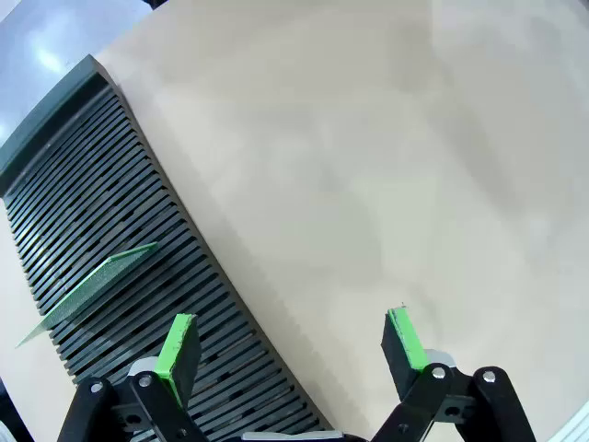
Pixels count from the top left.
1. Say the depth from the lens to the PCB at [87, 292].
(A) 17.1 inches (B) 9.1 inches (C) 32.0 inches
B
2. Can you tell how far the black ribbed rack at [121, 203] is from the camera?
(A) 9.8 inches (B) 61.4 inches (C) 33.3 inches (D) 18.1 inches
A
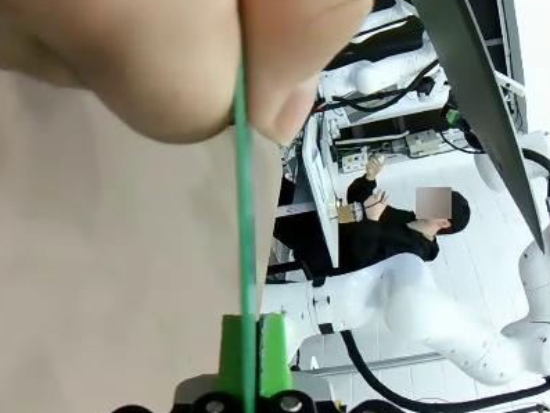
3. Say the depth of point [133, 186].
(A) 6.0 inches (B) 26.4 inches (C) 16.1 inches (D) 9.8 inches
C
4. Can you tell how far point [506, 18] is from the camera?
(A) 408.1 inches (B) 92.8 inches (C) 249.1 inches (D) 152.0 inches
D
